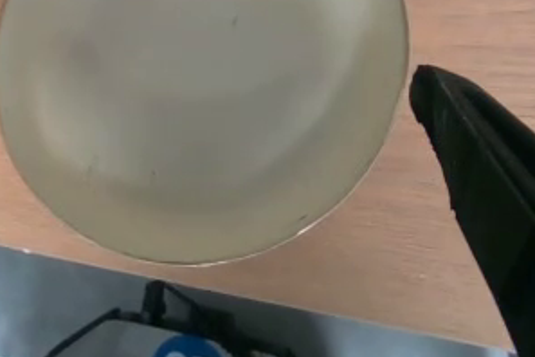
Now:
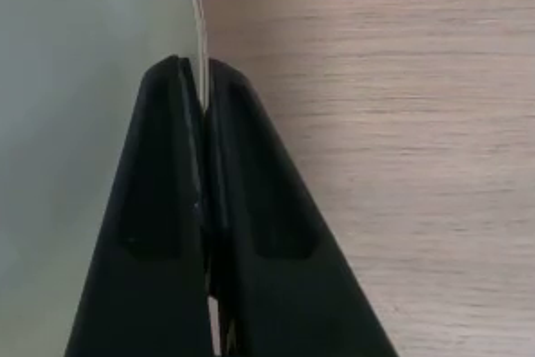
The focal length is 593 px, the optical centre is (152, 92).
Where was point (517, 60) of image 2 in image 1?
out of view
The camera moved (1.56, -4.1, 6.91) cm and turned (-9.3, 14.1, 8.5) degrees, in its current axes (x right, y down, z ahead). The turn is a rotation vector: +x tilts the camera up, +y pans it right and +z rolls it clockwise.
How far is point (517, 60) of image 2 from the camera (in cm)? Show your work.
Same point in image 1: out of view, so can't triangulate
Depth by eye ≈ 12.3 cm
